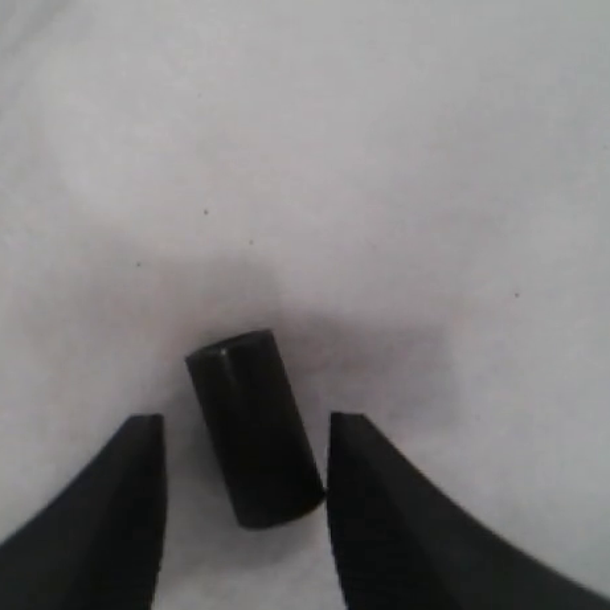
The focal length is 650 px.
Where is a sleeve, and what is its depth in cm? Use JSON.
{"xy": [252, 417], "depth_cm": 11.7}
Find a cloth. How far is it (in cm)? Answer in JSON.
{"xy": [450, 159], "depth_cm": 14.5}
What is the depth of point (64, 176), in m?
0.13
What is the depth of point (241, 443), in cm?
11.7
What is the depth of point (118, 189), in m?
0.13
